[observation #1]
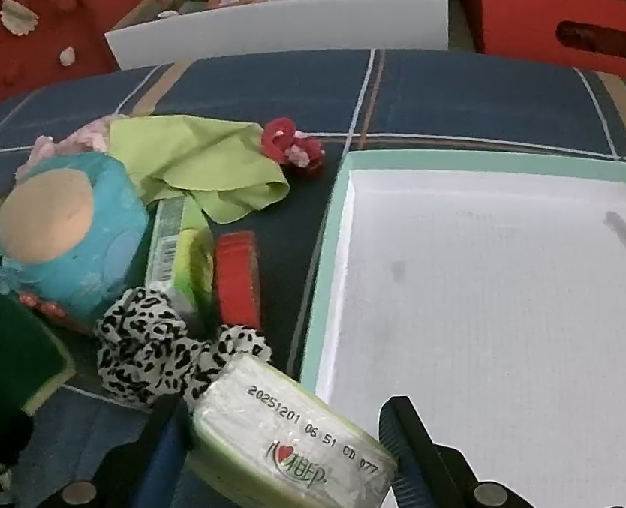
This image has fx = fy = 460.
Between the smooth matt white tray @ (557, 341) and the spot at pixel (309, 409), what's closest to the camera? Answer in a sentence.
Between the spot at pixel (309, 409) and the smooth matt white tray @ (557, 341), the nearer to the camera turns out to be the spot at pixel (309, 409).
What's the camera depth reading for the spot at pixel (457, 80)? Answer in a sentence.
The spot at pixel (457, 80) is at a depth of 35.8 cm.
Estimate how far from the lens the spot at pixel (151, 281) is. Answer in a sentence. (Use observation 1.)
Seen from the camera, the spot at pixel (151, 281) lies at a depth of 20.8 cm.
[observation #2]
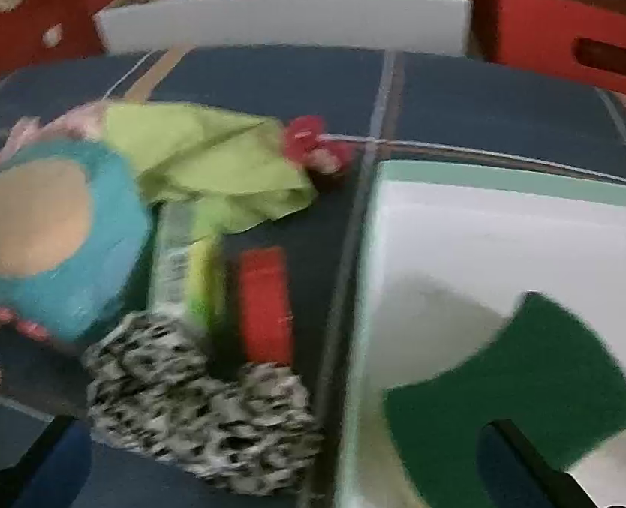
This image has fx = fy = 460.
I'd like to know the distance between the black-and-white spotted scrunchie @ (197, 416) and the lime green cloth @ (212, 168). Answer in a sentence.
distance from the black-and-white spotted scrunchie @ (197, 416) to the lime green cloth @ (212, 168) is roughly 13.5 cm
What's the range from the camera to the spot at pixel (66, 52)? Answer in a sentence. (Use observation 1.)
The camera is separated from the spot at pixel (66, 52) by 52.0 cm.
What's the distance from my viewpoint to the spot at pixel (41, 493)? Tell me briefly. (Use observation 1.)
The depth of the spot at pixel (41, 493) is 18.7 cm.
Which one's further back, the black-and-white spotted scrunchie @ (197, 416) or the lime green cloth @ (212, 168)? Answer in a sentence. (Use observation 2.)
As for the black-and-white spotted scrunchie @ (197, 416) and the lime green cloth @ (212, 168), the farther away is the lime green cloth.
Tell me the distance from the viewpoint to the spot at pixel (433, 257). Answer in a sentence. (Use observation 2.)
The camera sees the spot at pixel (433, 257) at a depth of 22.6 cm.
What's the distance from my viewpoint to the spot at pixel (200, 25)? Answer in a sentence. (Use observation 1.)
The estimated depth of the spot at pixel (200, 25) from the camera is 46.7 cm.
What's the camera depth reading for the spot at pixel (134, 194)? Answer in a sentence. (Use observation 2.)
The z-distance from the camera to the spot at pixel (134, 194) is 18.4 cm.
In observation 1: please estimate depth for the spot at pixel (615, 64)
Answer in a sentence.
The camera sees the spot at pixel (615, 64) at a depth of 42.2 cm.
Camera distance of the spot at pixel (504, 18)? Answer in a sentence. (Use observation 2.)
The spot at pixel (504, 18) appears at a camera distance of 41.7 cm.
